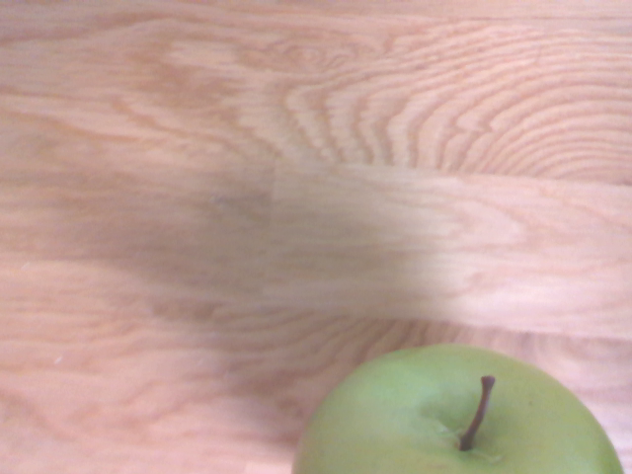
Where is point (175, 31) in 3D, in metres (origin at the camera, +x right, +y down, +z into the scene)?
(-0.047, -0.067, 0.202)

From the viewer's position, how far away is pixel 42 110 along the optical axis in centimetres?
20.2

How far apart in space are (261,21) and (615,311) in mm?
149

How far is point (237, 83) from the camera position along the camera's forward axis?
20.0cm

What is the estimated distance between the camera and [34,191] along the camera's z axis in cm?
20.1

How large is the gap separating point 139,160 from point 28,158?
37 mm

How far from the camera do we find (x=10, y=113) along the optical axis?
0.664ft

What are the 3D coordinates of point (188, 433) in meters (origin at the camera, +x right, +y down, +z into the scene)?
(-0.042, 0.066, 0.198)

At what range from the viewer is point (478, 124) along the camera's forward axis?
0.20 metres

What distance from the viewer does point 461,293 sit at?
196 millimetres

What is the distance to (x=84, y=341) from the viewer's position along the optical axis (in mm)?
199

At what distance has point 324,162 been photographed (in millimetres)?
199

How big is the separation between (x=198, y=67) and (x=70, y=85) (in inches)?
1.71

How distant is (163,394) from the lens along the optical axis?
198 millimetres

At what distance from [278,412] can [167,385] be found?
0.04m

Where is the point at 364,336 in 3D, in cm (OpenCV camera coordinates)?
(1.6, 3.4, 19.6)

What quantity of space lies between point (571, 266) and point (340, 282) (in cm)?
7.5

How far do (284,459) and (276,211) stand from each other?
8.1 centimetres
